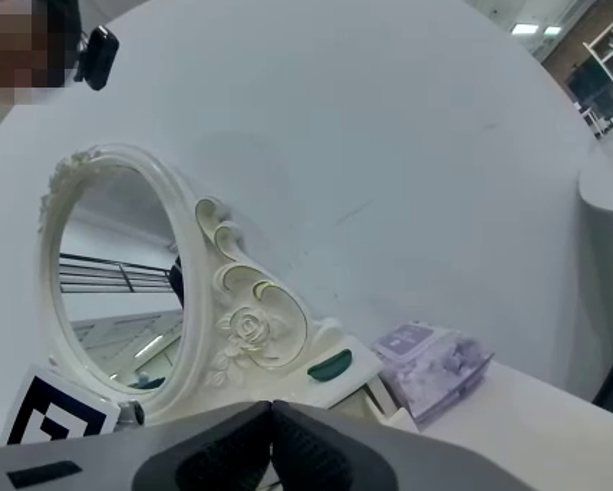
camera-to-spot at pixel (89, 359) distance	33 centimetres
the spot at pixel (231, 141) camera depth	41 centimetres
d(the spot at pixel (165, 185), the spot at pixel (296, 345))	37 centimetres
camera range to the spot at pixel (233, 213)	38 centimetres
the spot at pixel (303, 346) vs the spot at pixel (165, 185) closest	the spot at pixel (303, 346)
est. distance the spot at pixel (273, 119) to the spot at pixel (89, 359)	72 centimetres
front-most of the spot at pixel (273, 119), the spot at pixel (296, 345)	the spot at pixel (296, 345)
